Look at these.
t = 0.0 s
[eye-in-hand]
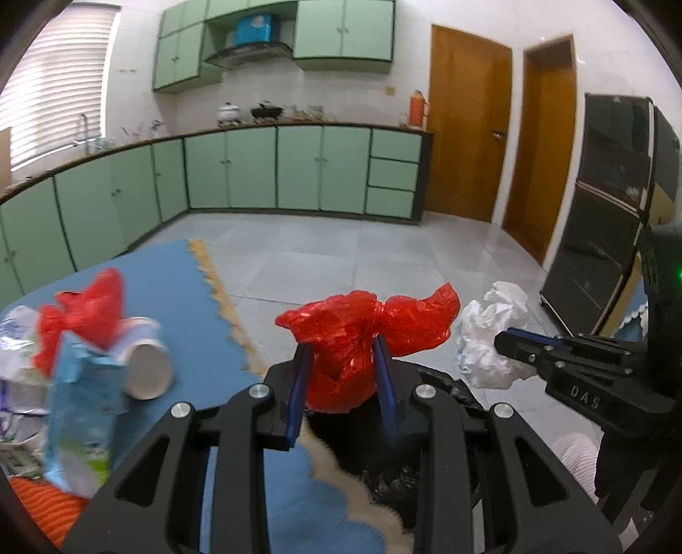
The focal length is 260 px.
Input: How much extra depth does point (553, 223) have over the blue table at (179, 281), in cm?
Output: 133.8 centimeters
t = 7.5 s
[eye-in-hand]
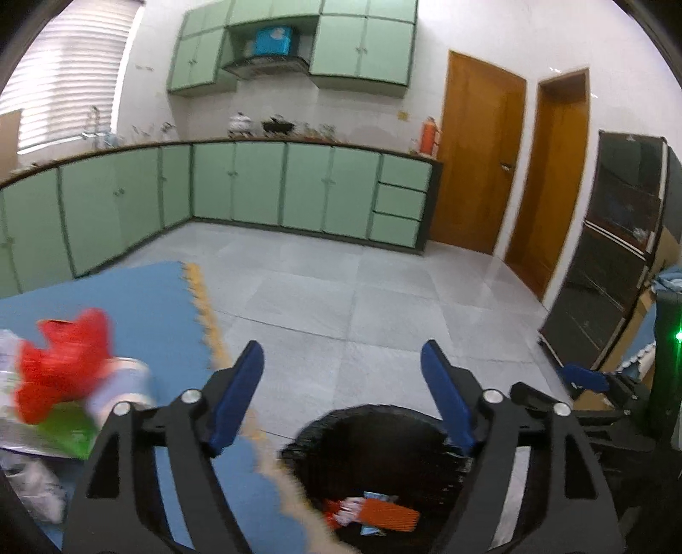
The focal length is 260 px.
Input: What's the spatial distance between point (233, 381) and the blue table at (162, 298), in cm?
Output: 27.8 centimeters
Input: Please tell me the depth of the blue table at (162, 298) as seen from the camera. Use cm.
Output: 28.3 centimeters
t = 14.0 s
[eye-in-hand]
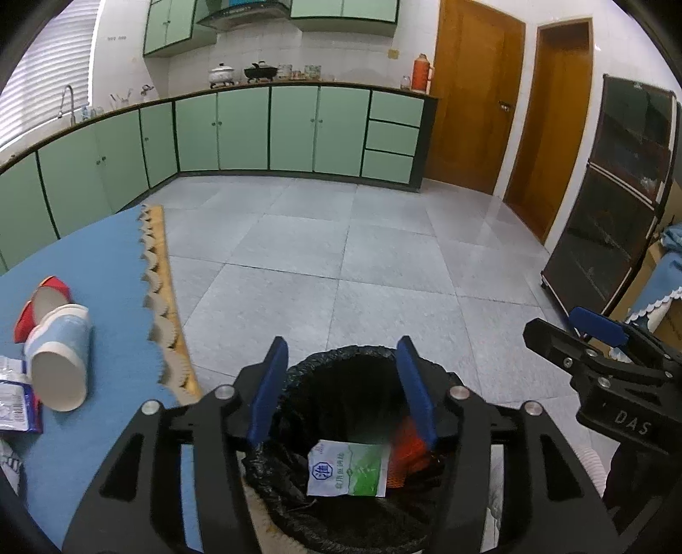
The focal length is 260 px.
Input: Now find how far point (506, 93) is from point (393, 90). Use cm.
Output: 136.1 centimeters
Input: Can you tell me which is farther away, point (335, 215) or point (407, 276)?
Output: point (335, 215)
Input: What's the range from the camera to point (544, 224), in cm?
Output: 169.2 centimeters
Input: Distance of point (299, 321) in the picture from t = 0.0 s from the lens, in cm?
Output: 11.8 centimeters
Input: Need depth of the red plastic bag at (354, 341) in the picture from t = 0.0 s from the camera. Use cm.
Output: 11.7 centimeters
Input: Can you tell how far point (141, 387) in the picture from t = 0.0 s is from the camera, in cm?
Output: 14.8 centimeters
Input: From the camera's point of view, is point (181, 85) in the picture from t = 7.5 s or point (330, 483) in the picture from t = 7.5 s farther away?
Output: point (181, 85) in the picture from t = 7.5 s
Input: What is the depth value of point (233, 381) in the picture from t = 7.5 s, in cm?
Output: 8.7 centimeters
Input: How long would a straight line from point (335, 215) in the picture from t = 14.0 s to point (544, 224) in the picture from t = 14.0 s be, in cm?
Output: 174.8 centimeters
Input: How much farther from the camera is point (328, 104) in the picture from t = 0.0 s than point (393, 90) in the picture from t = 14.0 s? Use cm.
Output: 63.2 centimeters
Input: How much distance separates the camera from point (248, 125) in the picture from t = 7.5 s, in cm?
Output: 198.3 centimeters
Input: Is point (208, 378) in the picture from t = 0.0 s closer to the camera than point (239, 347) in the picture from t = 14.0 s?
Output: yep
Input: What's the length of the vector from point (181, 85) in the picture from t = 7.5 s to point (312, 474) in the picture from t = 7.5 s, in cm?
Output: 303.5 centimeters
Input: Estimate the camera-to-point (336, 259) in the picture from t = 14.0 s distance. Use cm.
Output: 113.2 centimeters
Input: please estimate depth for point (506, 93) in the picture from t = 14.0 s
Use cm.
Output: 168.1 centimeters
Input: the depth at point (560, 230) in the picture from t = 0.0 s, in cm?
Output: 146.7 centimeters
